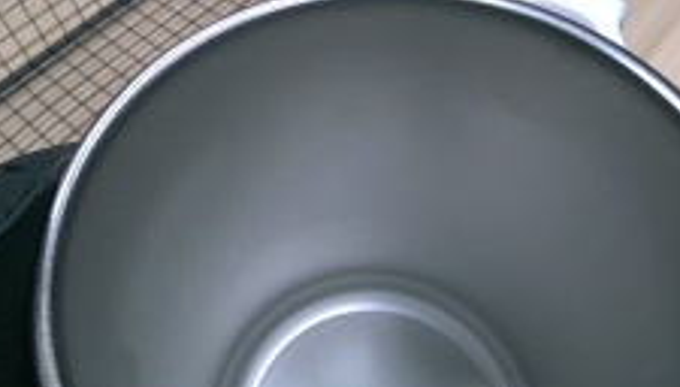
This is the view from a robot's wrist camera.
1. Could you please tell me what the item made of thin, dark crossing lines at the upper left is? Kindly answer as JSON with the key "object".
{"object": "wire mesh"}
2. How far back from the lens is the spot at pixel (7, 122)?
13.5 inches.
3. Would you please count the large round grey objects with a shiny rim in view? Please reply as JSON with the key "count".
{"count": 1}
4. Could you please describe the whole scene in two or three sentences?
A large, round grey object with a shiny silver rim fills most of the view, with a raised ring near the bottom of the photo. Dark crossed wires lie over a light wood-like surface at the upper left, and a dark object sits at the left edge. A bit of something white shows at the upper right.
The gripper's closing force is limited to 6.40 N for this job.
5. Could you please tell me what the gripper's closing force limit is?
The gripper's closing force is limited to 6.40 N.
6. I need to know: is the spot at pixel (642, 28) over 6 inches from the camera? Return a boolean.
True
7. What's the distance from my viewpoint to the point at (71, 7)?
15.4 inches.
